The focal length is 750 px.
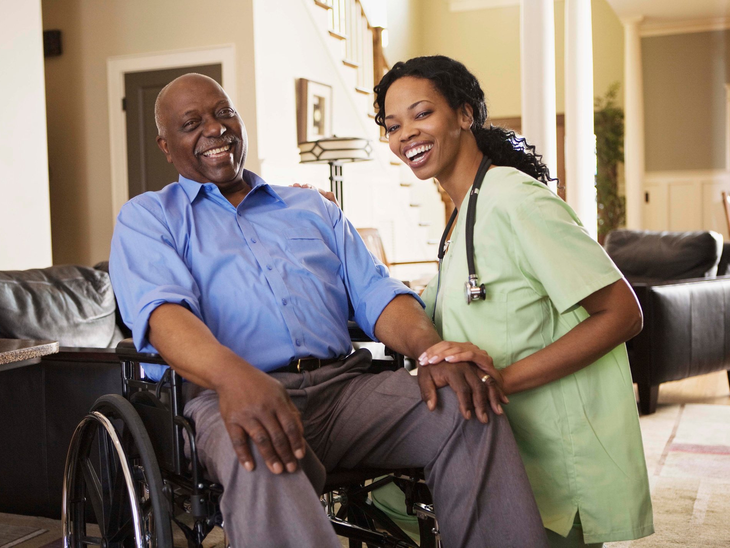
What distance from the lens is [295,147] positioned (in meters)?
5.67

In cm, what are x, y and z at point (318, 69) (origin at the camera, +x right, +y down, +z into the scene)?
(-37, -162, 593)

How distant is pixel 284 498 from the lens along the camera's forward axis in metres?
1.12

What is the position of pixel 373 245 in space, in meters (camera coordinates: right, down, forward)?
(0.06, -0.19, 4.94)

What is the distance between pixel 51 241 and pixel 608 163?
6607 millimetres

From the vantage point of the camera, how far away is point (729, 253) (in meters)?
4.52

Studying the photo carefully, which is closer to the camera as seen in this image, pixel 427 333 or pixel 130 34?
pixel 427 333

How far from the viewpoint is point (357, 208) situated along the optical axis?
20.5 feet

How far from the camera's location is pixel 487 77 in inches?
385

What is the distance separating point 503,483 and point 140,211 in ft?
2.94

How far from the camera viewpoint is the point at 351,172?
20.3 ft

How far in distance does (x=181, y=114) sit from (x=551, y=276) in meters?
0.89

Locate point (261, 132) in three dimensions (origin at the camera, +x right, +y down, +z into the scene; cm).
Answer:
(-72, -99, 525)

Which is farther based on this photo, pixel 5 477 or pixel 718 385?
pixel 718 385

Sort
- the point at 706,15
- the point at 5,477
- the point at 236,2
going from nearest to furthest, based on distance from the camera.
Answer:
the point at 5,477 < the point at 236,2 < the point at 706,15

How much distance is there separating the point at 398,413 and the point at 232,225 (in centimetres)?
56

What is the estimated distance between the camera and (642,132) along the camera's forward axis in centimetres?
917

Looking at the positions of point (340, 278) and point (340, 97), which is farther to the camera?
point (340, 97)

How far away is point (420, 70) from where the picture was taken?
1557 millimetres

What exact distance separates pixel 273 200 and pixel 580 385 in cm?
79

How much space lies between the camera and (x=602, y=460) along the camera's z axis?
4.51 feet

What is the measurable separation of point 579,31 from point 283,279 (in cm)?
454

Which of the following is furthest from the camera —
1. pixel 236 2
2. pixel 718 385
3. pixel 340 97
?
pixel 340 97
